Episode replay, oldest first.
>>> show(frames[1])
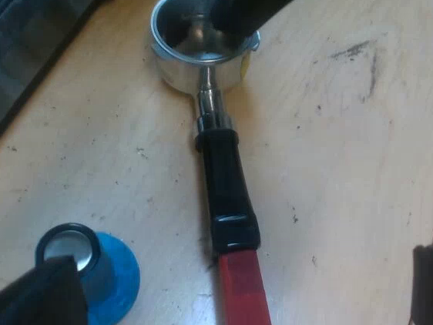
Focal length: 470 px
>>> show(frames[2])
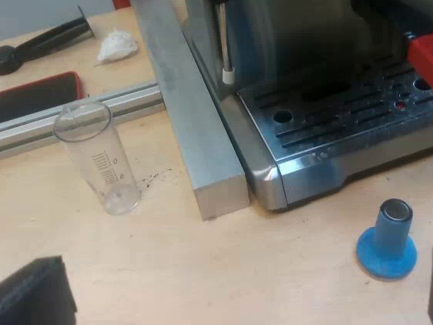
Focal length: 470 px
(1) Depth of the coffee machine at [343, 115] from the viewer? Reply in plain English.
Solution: The depth is 46.1 centimetres.
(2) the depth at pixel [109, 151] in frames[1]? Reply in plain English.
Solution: Roughly 28.0 centimetres.
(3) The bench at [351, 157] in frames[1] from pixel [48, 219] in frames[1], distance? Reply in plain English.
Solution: 18.5 centimetres
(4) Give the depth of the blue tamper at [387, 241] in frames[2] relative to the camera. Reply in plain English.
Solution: Maybe 37.6 centimetres.
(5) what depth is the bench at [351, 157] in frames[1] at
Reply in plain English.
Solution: Its depth is about 29.7 centimetres.
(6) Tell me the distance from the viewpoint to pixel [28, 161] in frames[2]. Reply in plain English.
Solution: 56.8 centimetres.
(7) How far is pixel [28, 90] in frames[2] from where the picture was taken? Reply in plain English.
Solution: Estimated at 63.0 centimetres.
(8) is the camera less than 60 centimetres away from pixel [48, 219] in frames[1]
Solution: Yep
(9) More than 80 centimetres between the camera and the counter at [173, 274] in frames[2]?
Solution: Nope
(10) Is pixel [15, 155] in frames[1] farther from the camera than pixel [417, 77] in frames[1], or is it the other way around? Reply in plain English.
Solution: Pixel [417, 77] in frames[1] sits farther back.
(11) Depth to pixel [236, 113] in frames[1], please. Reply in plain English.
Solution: Roughly 30.0 centimetres from the viewpoint.
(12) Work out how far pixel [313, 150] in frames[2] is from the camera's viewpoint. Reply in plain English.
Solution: Depth: 43.8 centimetres.
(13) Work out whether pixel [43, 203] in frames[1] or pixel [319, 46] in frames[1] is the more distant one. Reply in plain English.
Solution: Pixel [319, 46] in frames[1] sits farther back.
